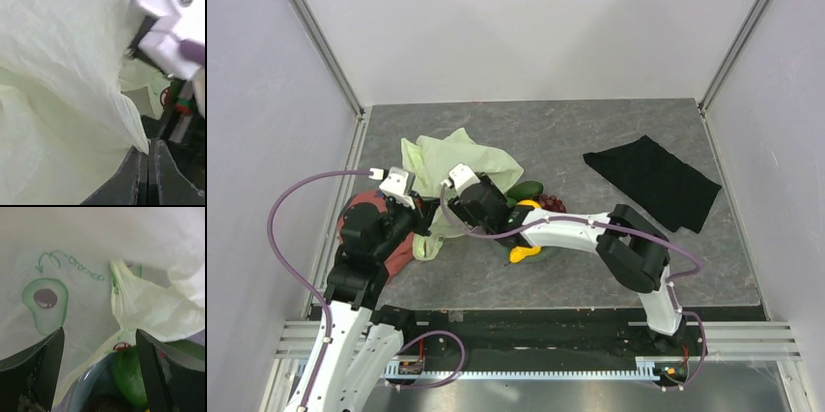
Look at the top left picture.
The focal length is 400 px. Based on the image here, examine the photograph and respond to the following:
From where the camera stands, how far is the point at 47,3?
20.1 cm

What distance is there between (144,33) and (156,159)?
65mm

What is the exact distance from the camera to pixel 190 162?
220 millimetres

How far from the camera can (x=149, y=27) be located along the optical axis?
6.42 inches

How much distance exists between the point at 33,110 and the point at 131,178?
0.115 m

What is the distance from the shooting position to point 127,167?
0.116 metres

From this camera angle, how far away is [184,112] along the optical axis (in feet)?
0.650

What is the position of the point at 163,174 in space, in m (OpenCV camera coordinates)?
(0.017, 0.020, 0.108)

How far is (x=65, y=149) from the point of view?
21.0 centimetres

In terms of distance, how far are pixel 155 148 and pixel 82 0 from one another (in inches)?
3.82

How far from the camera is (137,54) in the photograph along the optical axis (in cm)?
18.0

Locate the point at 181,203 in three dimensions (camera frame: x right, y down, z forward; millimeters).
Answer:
(18, 23, 87)

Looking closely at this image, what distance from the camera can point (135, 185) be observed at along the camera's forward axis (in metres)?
0.100

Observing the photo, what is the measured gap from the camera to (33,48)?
19.0cm

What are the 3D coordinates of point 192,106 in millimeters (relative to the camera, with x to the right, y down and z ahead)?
(46, 2, 196)
